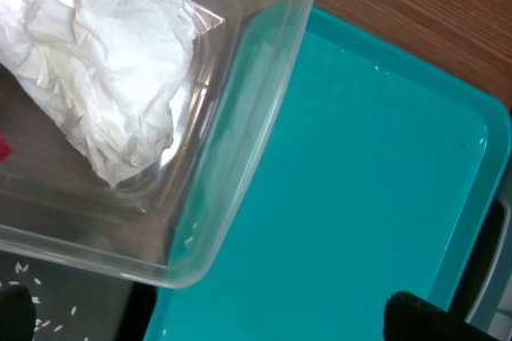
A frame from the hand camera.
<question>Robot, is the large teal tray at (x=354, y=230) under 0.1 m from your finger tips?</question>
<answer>no</answer>
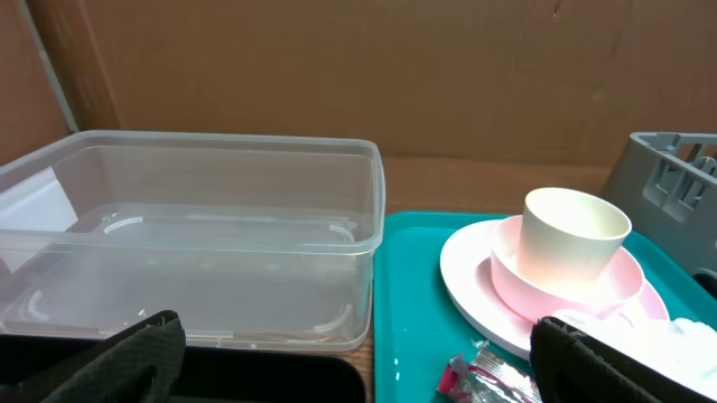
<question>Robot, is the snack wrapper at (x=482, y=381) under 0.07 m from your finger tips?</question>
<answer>no</answer>
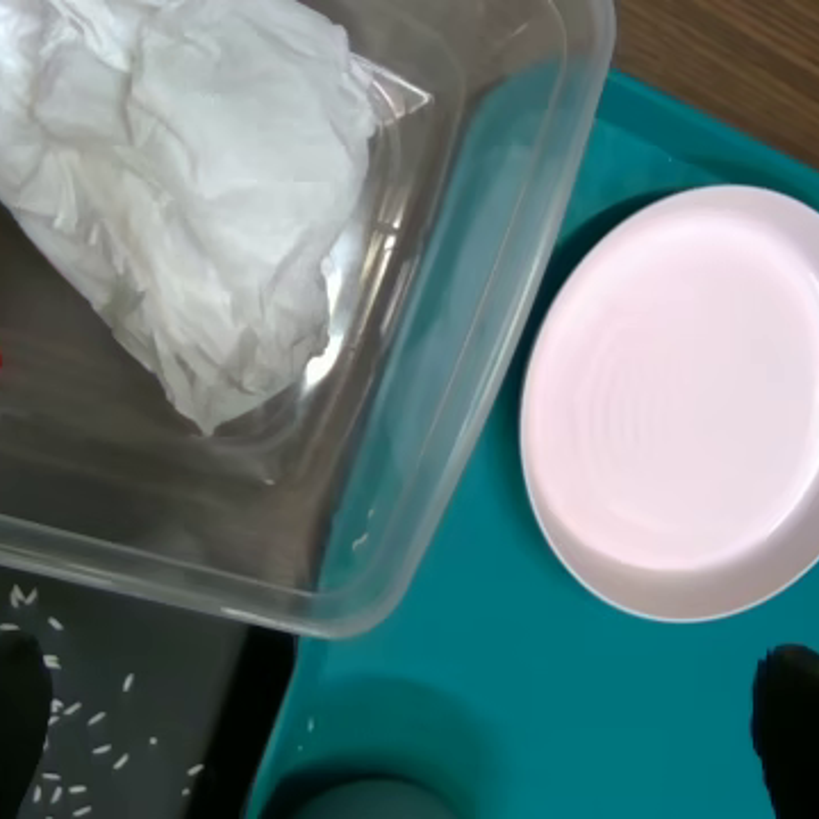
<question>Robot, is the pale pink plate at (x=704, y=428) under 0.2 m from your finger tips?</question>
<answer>no</answer>
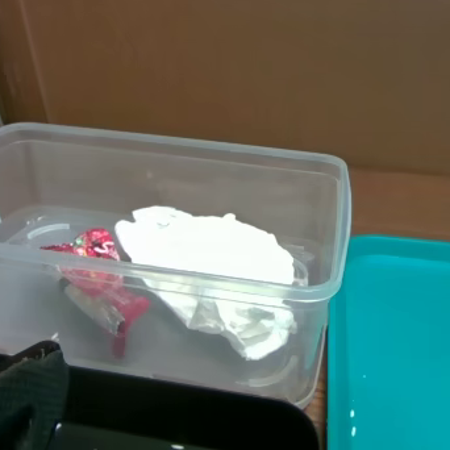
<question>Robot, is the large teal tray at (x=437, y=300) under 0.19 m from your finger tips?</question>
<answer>no</answer>
